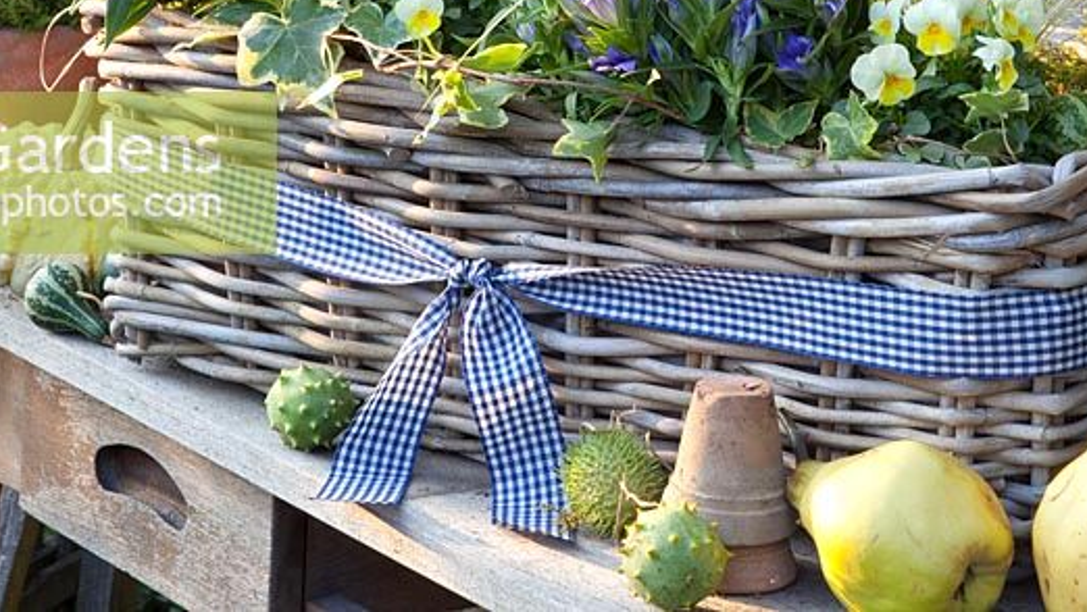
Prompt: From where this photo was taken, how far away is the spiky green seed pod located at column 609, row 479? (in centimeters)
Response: ~132cm.

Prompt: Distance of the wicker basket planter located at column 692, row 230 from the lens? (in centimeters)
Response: ~133cm.

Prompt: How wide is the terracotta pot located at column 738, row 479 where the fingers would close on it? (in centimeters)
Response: ~6cm.

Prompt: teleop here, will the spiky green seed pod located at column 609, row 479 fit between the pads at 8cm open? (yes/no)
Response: Yes.

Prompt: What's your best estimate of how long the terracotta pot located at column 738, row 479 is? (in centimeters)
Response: ~10cm.

